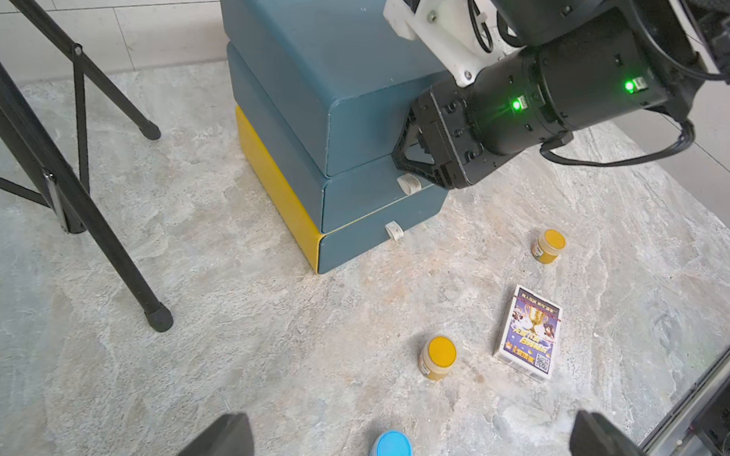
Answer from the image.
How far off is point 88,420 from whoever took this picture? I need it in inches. Approximately 13.5 inches
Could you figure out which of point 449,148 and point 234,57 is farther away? Point 234,57
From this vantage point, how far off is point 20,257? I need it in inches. Approximately 16.0 inches
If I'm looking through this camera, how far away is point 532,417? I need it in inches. Approximately 15.0 inches
